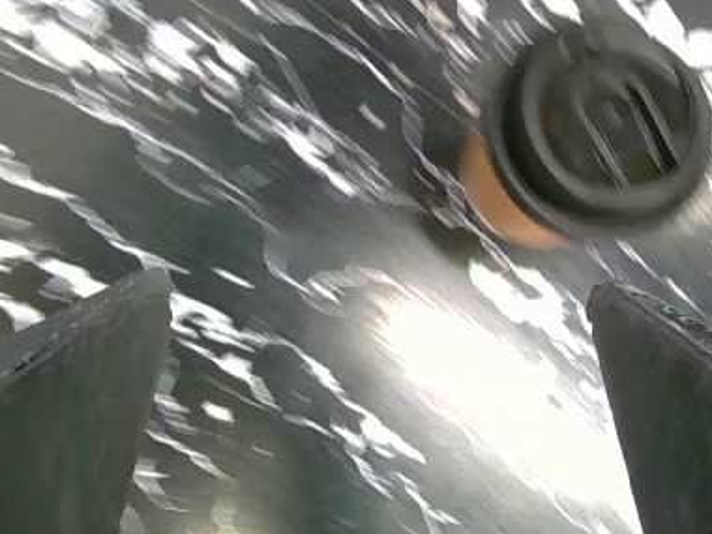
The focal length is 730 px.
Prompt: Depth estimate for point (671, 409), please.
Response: 110 millimeters

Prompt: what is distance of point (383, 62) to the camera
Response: 365 millimeters

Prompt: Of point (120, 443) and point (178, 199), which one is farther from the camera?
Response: point (178, 199)

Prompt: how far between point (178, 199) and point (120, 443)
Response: 233 millimeters

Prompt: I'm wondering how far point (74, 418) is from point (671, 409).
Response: 88 millimeters

